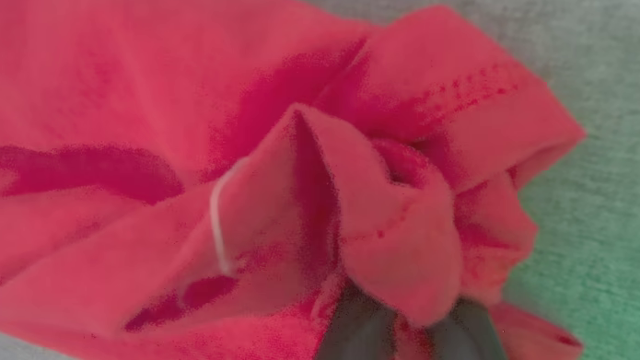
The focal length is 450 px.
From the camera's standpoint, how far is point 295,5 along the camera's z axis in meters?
0.08

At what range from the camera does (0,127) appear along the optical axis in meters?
0.14

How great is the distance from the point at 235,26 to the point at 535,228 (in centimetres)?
6.7

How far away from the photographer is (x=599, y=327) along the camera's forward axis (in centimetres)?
8.5

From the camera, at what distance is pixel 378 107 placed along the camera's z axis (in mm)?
74

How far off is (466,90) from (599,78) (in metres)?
0.03

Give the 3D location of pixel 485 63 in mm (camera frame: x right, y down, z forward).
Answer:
(26, -19, 68)

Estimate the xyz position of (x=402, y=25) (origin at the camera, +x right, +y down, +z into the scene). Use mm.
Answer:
(13, -25, 72)

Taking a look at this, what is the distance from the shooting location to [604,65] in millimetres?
71

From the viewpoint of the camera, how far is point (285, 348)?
0.382 feet

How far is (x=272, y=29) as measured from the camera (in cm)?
8.4

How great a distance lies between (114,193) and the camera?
4.95 inches

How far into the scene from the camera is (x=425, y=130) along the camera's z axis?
7.1 centimetres

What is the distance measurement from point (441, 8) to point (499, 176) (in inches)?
1.16

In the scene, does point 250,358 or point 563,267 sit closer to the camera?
point 563,267

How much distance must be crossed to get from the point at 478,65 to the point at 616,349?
2.55 inches

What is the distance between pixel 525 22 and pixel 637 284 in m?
0.05

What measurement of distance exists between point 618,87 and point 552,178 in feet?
0.07

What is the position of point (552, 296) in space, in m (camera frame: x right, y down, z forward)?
(0.047, 0.024, 0.087)
